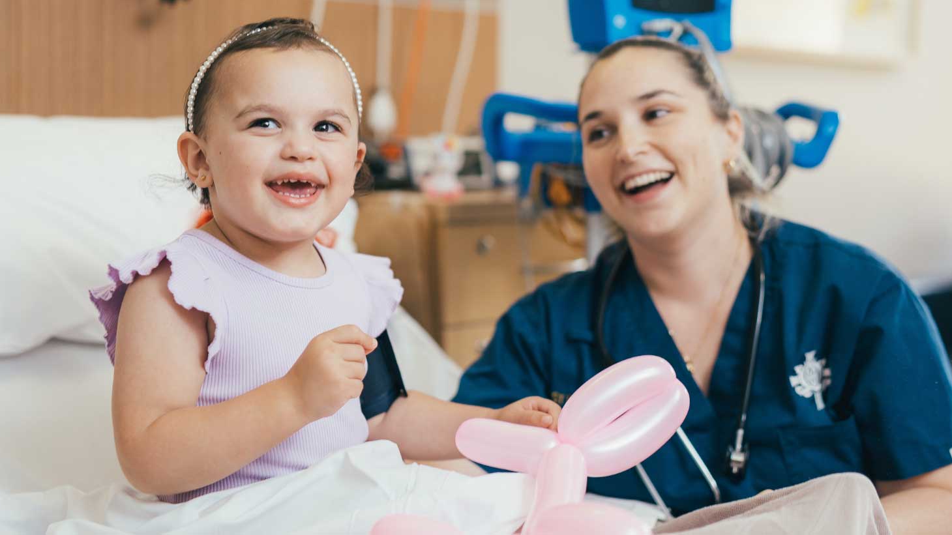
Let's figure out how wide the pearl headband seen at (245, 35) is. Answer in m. 0.131
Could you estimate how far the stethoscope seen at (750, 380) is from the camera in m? 1.267
